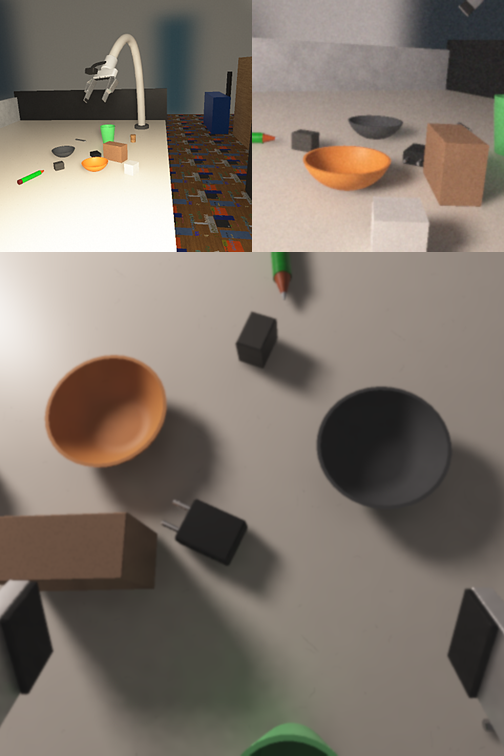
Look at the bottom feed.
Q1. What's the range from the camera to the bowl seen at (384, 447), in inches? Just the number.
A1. 14.2

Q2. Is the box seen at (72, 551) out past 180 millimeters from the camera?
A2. yes

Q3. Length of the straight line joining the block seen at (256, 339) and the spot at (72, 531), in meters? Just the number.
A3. 0.213

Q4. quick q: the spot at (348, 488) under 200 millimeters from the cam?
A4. no

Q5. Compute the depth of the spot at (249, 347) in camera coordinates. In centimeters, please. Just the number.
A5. 37.4

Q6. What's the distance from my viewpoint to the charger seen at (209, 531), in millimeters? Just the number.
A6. 340

